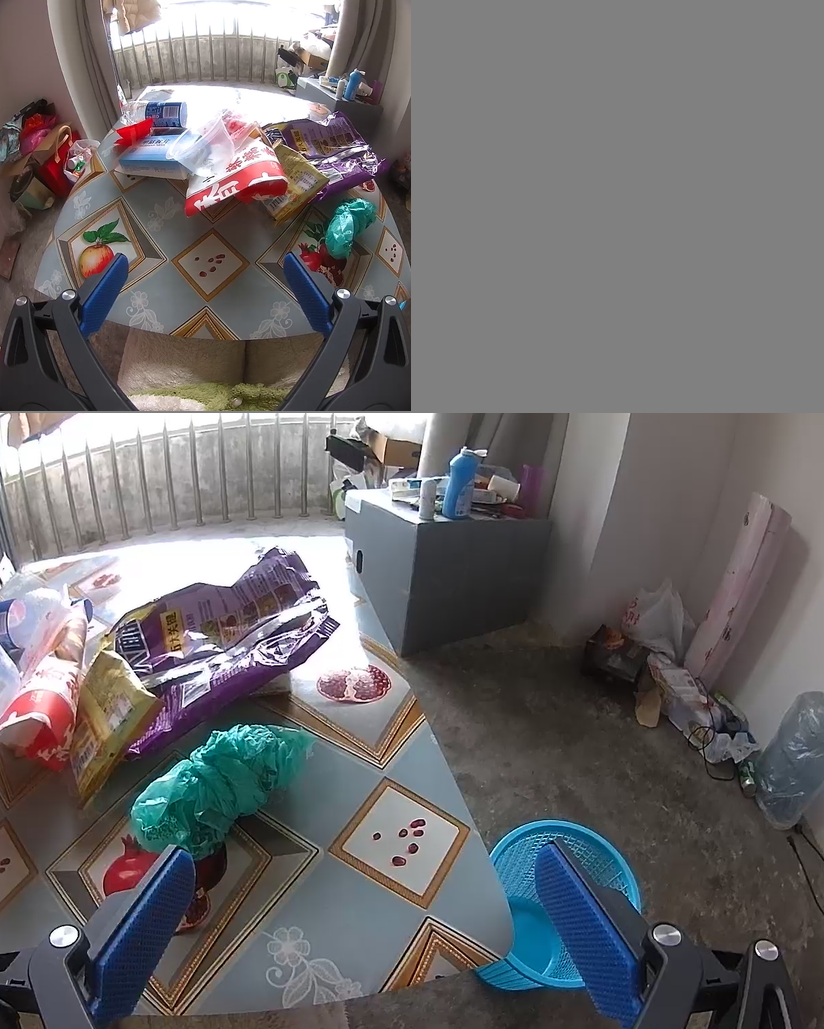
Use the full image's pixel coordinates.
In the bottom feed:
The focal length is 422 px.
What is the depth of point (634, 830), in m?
0.80
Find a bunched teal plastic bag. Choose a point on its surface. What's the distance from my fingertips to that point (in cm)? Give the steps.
Where the fingertips would meet: pixel (363, 849), depth ~ 12.9 cm
Bunched teal plastic bag: pixel (222, 788), depth ~ 22.5 cm
Forward = object depth - fingertip depth = 22.5 - 12.9 = 9.6 cm
Right of the fingertips ~ -7.8 cm
Down from the fingertips ~ -0.6 cm
Distance = sqrt(forward**2 + right**2 + down**2) = sqrt(9.6**2 + (-7.8)**2 + (-0.6)**2) = 12.4 cm
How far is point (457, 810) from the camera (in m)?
0.27
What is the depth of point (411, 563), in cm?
98.3
